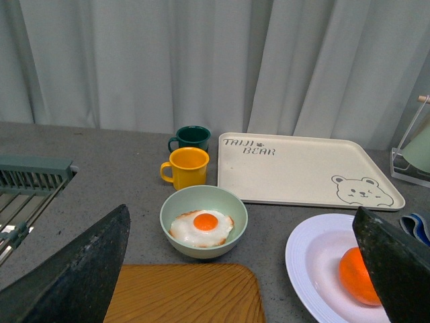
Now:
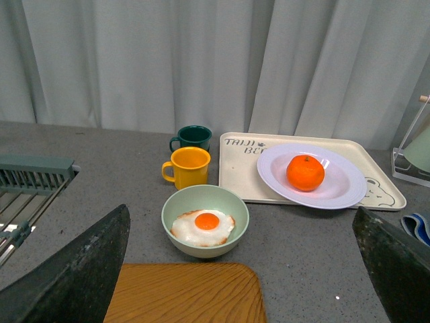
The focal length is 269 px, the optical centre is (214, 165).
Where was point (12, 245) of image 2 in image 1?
[10, 247]
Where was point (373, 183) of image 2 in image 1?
[372, 183]
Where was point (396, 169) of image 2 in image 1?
[394, 169]
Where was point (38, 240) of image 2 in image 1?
[36, 241]
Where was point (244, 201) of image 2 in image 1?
[243, 201]
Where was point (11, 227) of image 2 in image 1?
[9, 228]
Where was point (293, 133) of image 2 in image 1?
[292, 133]
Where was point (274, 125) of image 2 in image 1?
[273, 125]
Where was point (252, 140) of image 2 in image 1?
[251, 140]
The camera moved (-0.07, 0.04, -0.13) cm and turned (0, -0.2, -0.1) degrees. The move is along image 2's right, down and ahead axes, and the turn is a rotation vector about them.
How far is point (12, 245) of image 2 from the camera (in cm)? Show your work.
Same point in image 1: (10, 247)
Lens distortion: small
Corrected for the turn = (10, 247) rotated by (0, 0.2, 0.1) degrees = (11, 246)
Disparity in x = 11 - 12 = -1 px, too small to triangulate
Depth by eye ~ 44.0 cm
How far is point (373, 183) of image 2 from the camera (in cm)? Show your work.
Same point in image 1: (372, 183)
Lens distortion: small
Corrected for the turn = (372, 183) rotated by (0, 0.2, 0.1) degrees = (373, 183)
Disparity in x = 373 - 373 = 0 px, too small to triangulate
Depth by eye ~ 59.7 cm
